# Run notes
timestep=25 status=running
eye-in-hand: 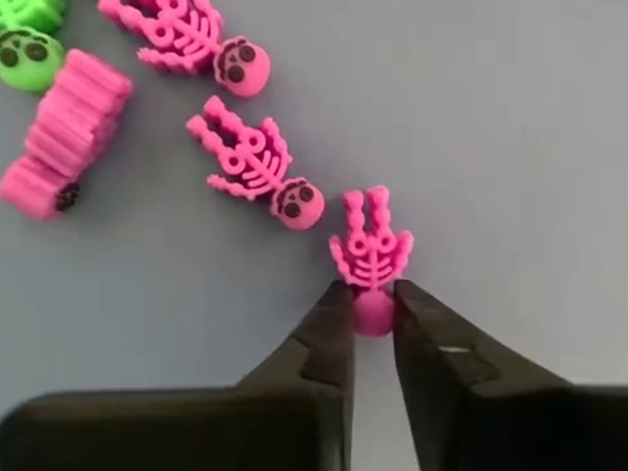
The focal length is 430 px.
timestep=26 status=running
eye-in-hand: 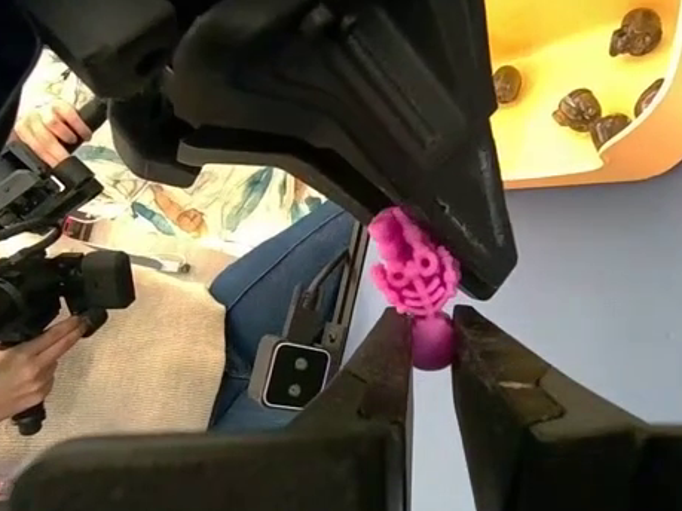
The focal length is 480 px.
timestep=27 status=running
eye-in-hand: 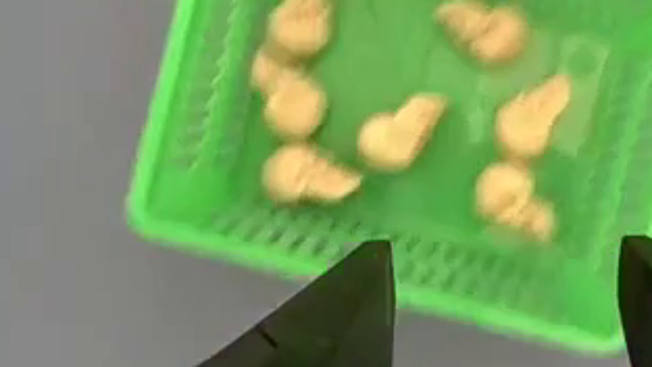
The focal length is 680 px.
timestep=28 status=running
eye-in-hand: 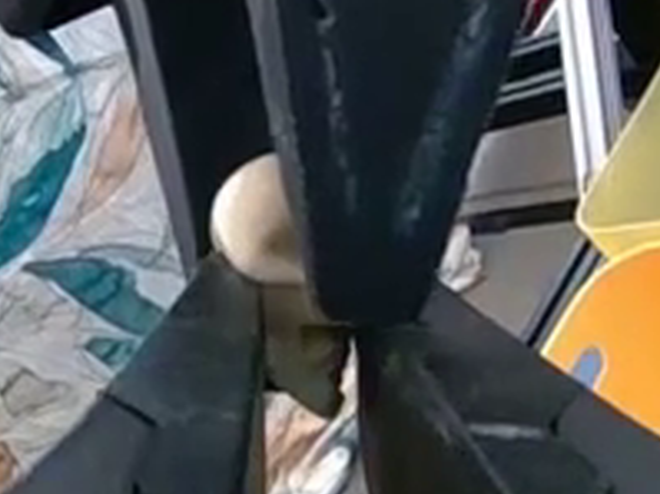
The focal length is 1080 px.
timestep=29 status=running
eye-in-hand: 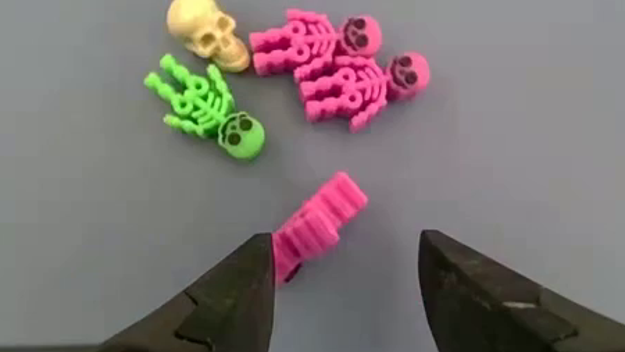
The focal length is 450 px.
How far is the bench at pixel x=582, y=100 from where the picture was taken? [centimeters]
13
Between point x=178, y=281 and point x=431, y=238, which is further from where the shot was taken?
point x=178, y=281
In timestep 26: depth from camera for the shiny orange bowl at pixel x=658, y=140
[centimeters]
17
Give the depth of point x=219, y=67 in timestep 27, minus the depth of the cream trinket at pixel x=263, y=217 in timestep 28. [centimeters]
12
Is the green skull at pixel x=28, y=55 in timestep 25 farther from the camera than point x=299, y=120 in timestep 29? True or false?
false
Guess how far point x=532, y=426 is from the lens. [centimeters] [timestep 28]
7
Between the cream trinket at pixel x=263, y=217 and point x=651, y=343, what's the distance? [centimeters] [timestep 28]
34
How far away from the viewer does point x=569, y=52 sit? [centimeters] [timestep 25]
12
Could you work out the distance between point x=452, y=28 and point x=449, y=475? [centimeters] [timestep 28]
4
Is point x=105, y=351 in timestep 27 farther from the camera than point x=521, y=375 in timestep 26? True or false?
true
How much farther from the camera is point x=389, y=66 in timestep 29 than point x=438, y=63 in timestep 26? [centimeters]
3
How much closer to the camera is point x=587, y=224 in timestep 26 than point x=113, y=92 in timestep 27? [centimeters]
4
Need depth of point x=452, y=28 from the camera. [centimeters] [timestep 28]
10
